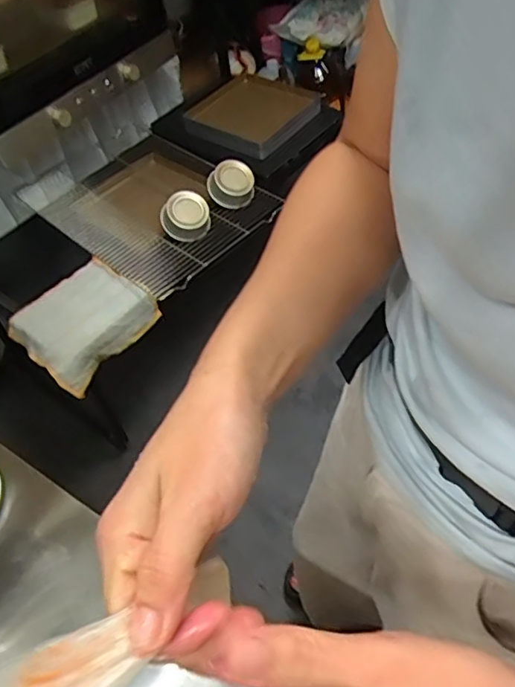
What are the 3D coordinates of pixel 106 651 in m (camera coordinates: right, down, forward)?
(-0.053, 0.108, 0.200)

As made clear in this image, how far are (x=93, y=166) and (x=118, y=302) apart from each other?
2.378 feet

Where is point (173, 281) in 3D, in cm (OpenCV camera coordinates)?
(-18.7, -13.9, 124.1)

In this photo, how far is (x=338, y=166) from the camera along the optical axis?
13.69 inches

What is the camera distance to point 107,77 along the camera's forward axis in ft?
5.095

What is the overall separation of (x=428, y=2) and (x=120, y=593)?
0.254 meters

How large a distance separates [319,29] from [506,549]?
7.876ft

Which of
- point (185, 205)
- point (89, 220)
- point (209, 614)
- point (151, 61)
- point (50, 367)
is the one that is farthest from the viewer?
point (151, 61)

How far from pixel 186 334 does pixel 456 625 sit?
1.251 meters

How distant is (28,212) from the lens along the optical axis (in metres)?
1.571

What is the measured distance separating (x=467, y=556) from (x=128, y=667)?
0.741ft

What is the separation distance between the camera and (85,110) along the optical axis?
152.2cm

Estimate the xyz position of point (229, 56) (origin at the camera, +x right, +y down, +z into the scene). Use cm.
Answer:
(-11.3, -116.9, 224.4)

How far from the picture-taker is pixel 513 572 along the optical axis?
32.5 centimetres

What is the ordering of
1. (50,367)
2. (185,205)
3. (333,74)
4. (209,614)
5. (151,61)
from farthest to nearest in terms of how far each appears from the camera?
(333,74) > (151,61) > (185,205) > (50,367) > (209,614)

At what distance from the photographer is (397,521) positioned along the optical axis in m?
0.386

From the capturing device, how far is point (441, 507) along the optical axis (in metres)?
0.347

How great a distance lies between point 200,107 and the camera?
1666 mm

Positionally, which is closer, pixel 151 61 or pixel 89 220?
pixel 89 220

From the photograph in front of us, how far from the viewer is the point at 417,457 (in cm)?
35.8

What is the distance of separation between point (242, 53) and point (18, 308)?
1.636 m

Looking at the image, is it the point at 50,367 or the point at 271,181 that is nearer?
the point at 50,367

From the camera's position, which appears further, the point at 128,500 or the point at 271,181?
the point at 271,181
